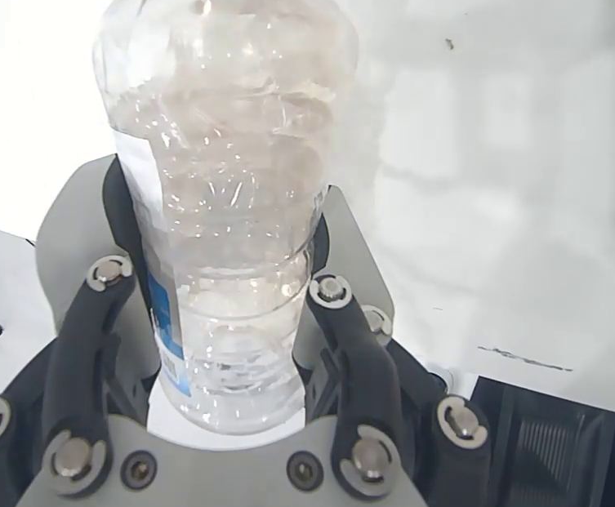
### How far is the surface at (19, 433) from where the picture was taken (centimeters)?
6.5 cm

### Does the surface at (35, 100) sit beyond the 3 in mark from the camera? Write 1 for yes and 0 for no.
1

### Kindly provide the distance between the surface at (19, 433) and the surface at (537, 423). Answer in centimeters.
77.3 cm

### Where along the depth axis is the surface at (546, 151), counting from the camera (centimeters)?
13.5 cm

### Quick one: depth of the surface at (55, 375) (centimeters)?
6.7 cm

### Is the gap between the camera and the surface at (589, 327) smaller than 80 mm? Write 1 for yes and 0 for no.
0

